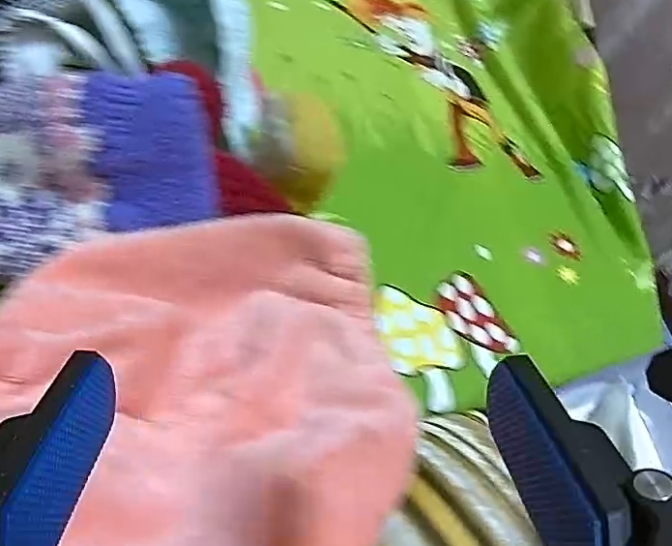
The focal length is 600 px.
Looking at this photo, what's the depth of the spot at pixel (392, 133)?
41.7 cm.
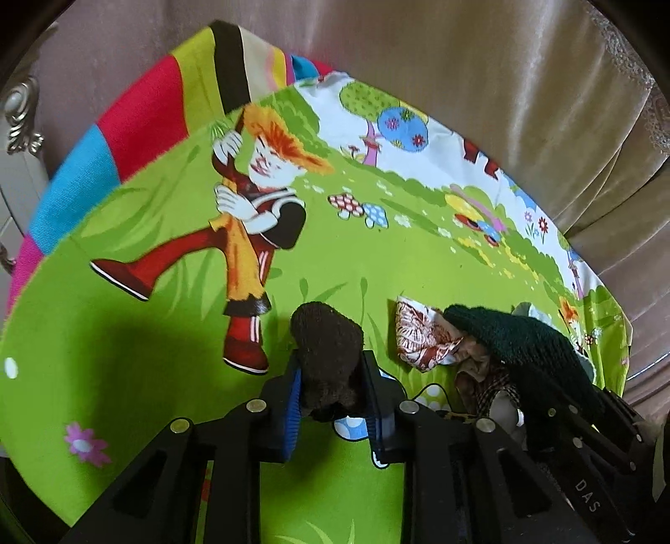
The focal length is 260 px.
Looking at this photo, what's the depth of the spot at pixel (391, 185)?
30.2 cm.
